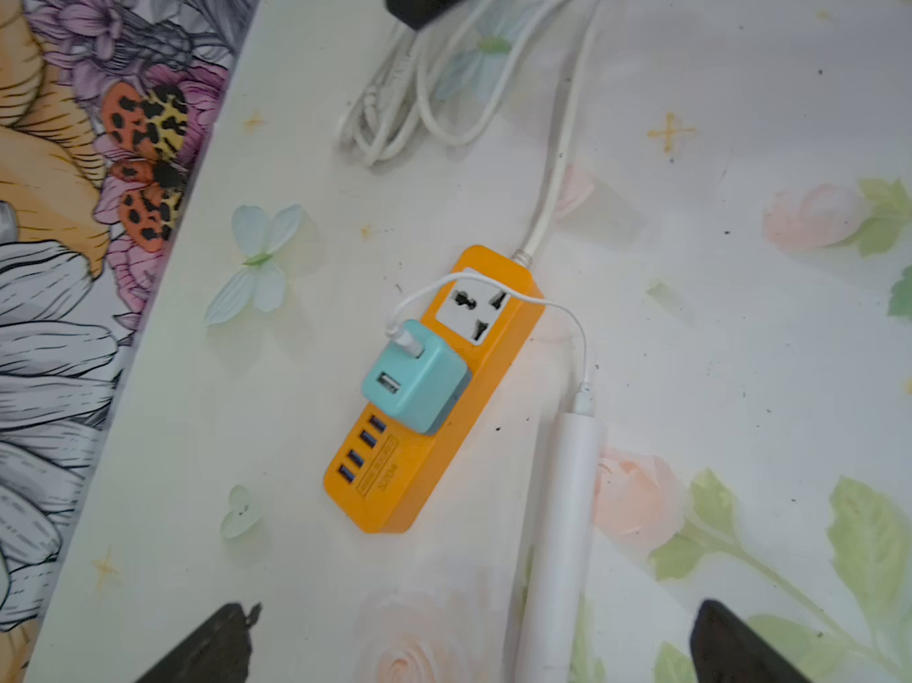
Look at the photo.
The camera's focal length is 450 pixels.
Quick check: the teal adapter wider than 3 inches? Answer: Nope.
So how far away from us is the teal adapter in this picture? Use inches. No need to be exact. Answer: The depth is 8 inches.
